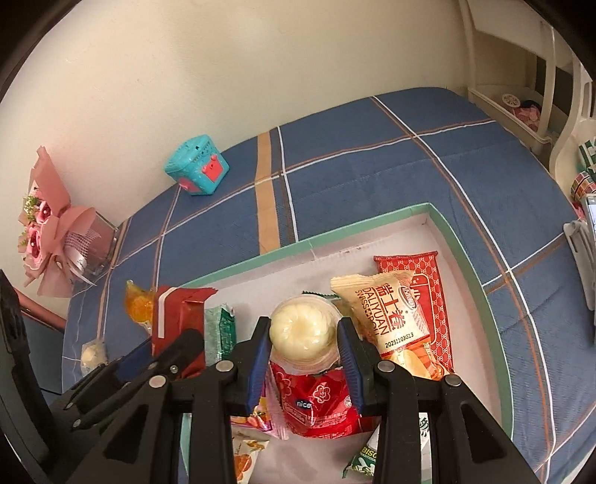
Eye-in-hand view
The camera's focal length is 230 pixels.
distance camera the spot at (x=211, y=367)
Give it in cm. It's roughly 7.2 cm from the lens.
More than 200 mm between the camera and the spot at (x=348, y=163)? yep
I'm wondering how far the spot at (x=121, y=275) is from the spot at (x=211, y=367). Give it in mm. It comes to 441 mm.
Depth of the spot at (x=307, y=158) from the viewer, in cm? The depth is 30.1 cm.
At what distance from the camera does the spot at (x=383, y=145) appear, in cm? About 26.9 cm from the camera.
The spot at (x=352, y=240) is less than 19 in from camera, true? yep
